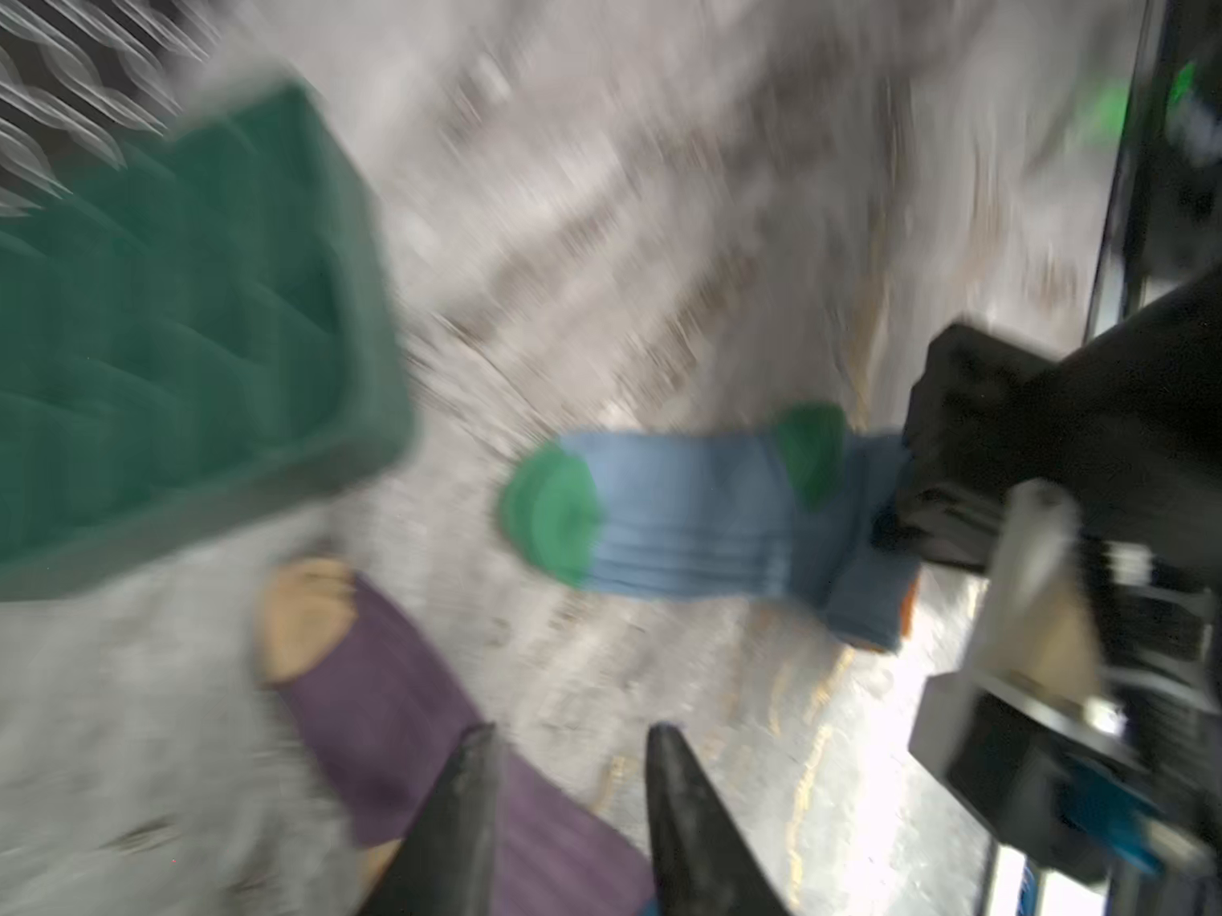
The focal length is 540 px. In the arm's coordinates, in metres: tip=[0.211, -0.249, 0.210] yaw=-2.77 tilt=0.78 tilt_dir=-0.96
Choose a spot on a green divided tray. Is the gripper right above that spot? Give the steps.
Green divided tray: at (156, 376)
Where the gripper would land: (657, 672)
Error right in the image ~ -0.308 m
Error up in the image ~ 0.166 m
Image right, in the arm's axes = (cos(yaw), sin(yaw)) = (cos(-2.77), sin(-2.77)) = (-0.932, -0.363)
Image up, in the arm's axes = (-sin(yaw), cos(yaw)) = (0.363, -0.932)
Move = error right * image right + error up * image up = -0.308 * (-0.932, -0.363) + 0.166 * (0.363, -0.932) = (0.347, -0.043) m
Target = tip + move = (0.211, -0.249) + (0.347, -0.043) = (0.558, -0.292) m
Distance to move = sqrt(0.347**2 + (-0.043)**2) = 0.350 m
Lined up (within 0.02 m)? 0.350 >= 0.02, so no
